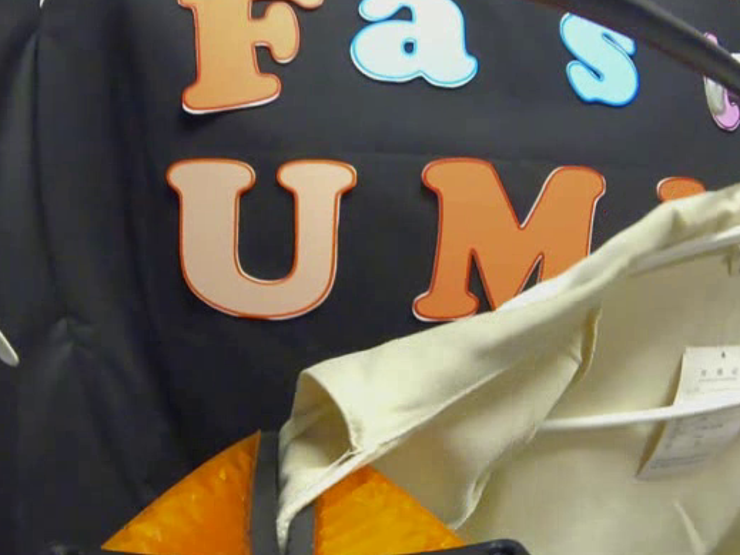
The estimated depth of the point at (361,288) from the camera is 778 millimeters.
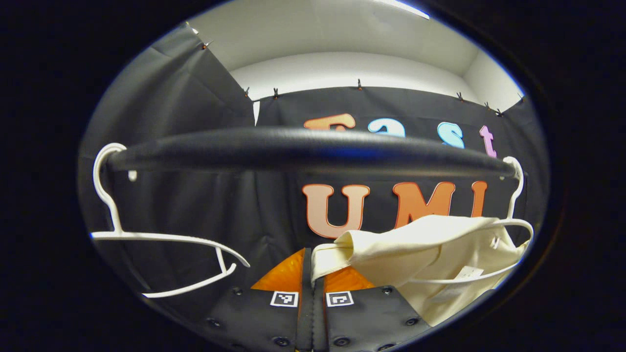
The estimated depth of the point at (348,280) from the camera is 84 millimeters.
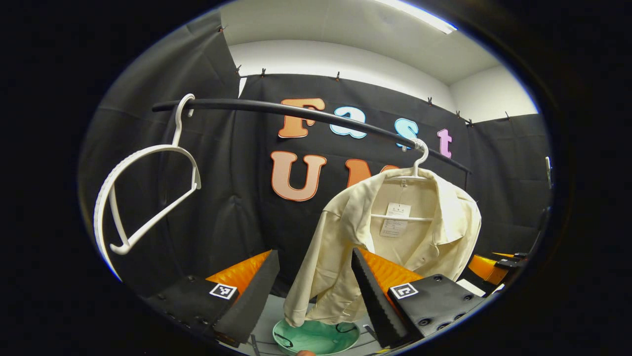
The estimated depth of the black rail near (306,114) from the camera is 220 millimeters.
